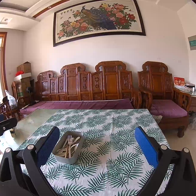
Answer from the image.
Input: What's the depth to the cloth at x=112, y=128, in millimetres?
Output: 626 millimetres
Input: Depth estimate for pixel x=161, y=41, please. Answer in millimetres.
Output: 1185 millimetres
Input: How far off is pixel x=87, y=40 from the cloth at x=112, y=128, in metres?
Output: 1.552 metres
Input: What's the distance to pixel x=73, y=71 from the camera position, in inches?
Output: 64.3 inches
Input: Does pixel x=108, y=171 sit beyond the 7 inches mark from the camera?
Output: yes
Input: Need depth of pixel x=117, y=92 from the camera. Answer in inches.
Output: 59.4 inches
